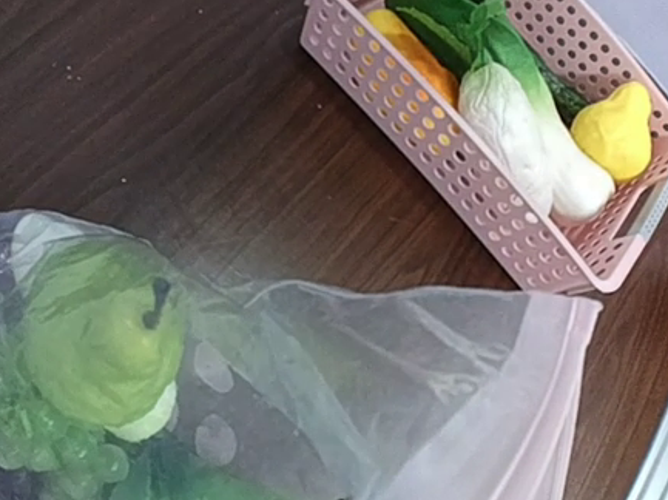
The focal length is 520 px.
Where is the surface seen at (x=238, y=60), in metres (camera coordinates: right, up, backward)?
(-0.071, 0.139, -0.362)

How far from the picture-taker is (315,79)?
0.375 meters

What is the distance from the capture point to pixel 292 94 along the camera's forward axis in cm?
36.7

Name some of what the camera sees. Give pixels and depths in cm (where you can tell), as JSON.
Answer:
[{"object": "yellow lemon", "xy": [616, 133], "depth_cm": 36.1}, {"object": "green round fruit", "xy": [104, 331]}, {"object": "pale zipper", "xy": [528, 439]}]

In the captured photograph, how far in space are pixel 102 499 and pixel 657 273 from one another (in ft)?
1.597

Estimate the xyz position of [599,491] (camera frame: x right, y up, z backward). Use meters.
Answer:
(0.217, -0.199, -0.357)

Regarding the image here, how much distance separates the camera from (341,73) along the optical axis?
14.06 inches

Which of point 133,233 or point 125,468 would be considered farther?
point 133,233

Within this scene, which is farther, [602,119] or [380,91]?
[602,119]

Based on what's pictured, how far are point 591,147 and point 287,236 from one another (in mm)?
248

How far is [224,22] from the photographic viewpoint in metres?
0.367

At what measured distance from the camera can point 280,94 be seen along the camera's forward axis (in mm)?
364

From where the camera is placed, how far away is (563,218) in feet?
1.220

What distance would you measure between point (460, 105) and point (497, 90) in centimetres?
2.8

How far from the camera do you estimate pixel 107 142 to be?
0.321 metres

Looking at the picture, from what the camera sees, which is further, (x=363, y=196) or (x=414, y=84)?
(x=363, y=196)

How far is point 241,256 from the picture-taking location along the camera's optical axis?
32.8 cm

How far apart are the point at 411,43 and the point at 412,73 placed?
0.183ft
